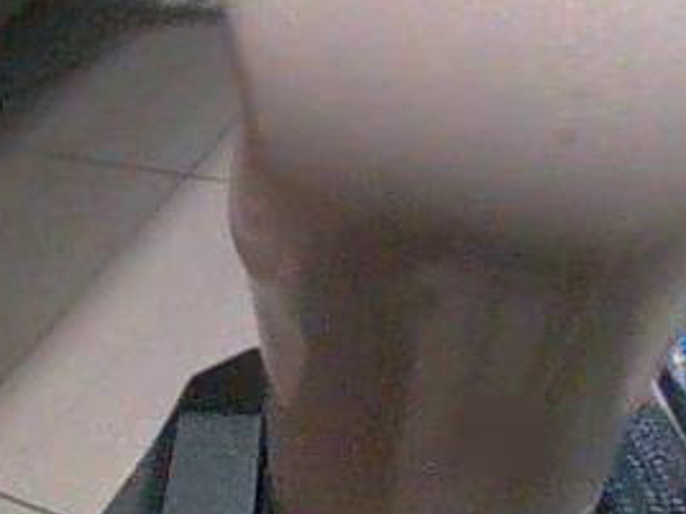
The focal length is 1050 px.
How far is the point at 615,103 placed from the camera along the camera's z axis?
5.5 centimetres

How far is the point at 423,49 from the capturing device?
0.06 meters

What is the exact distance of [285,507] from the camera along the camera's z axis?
0.215ft

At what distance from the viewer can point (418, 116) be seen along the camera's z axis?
56mm

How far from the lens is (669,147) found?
5.6cm

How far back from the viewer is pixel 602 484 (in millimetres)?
63
